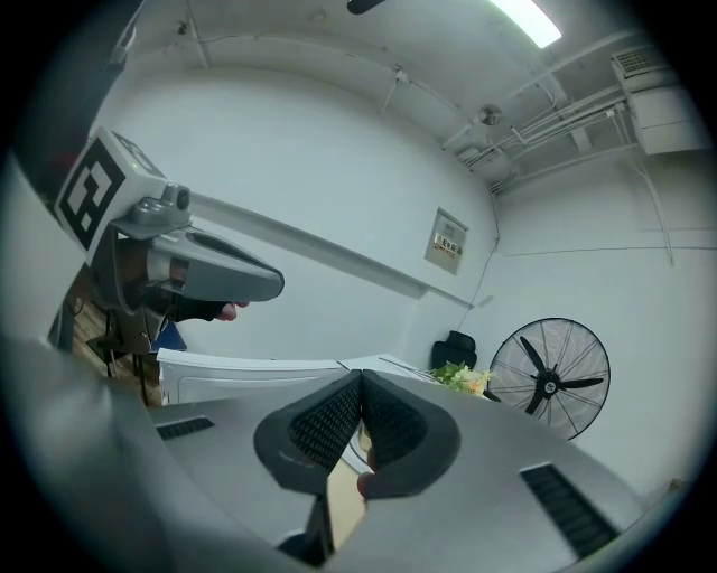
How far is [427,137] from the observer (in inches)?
55.63

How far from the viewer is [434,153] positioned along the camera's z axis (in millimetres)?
1443

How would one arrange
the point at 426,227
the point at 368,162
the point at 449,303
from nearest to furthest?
the point at 368,162 → the point at 426,227 → the point at 449,303

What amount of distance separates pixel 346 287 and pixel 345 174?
92.9cm

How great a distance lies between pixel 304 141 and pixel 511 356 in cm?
215.7

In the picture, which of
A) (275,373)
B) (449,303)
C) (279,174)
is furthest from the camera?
(449,303)

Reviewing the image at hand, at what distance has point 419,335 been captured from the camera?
5.244ft

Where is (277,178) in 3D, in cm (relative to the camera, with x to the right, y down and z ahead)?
(-61.6, -80.0, 106.1)

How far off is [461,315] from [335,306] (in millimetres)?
1369

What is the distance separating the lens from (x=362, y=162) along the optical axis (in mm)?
1237

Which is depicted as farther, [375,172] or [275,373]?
[375,172]

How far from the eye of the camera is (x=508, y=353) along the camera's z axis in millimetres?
830

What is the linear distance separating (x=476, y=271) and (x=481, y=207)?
78.8 centimetres

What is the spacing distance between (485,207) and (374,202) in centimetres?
150.5

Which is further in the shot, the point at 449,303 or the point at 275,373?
the point at 449,303

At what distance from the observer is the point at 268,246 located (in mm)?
1206

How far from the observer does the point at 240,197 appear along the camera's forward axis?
996 millimetres

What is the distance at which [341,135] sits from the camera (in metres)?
1.164

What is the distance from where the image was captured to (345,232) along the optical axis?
1244 mm

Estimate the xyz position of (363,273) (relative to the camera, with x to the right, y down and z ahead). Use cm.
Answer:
(2.9, -10.6, 145.1)

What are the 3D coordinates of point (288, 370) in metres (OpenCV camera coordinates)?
(-0.136, 0.162, 0.287)

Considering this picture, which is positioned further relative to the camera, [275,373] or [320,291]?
[320,291]

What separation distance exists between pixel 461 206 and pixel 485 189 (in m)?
0.648
